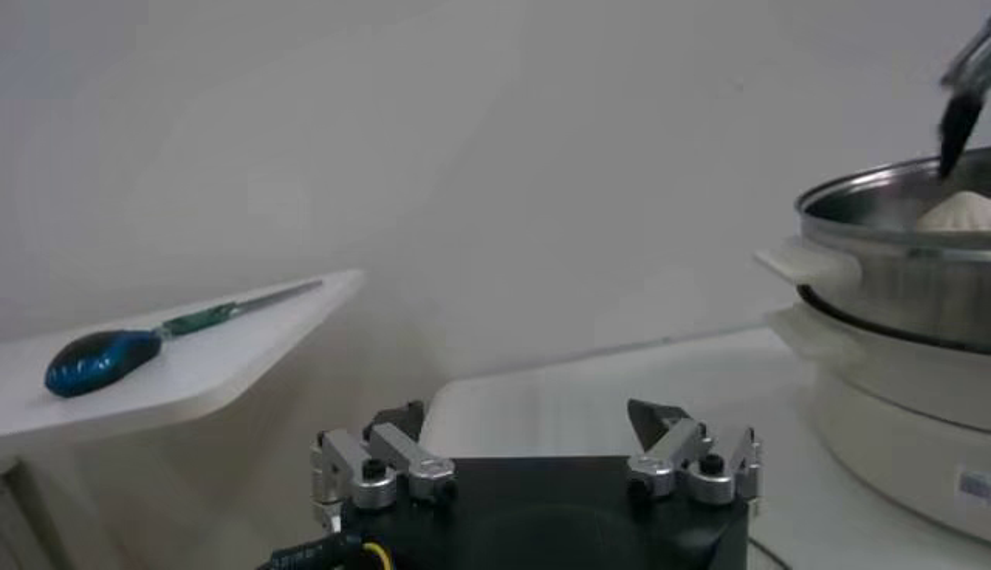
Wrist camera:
**Camera distance of the white side handle at (807, 264)?**
Maybe 14.3 inches.

**Please tell me how long the white side handle at (807, 264) is.**
close to 2.8 inches

